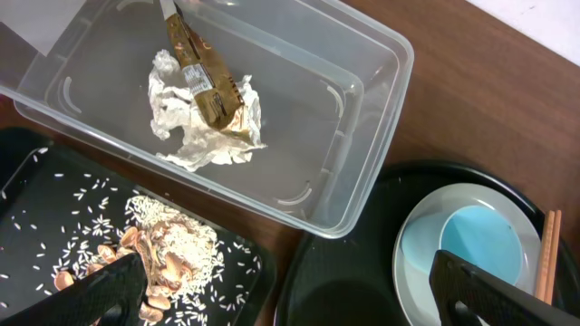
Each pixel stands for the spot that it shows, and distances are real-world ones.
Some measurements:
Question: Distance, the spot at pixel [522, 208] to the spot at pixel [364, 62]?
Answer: 26.0 cm

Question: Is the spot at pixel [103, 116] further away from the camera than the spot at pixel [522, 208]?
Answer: no

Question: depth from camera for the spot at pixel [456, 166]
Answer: 34.3 cm

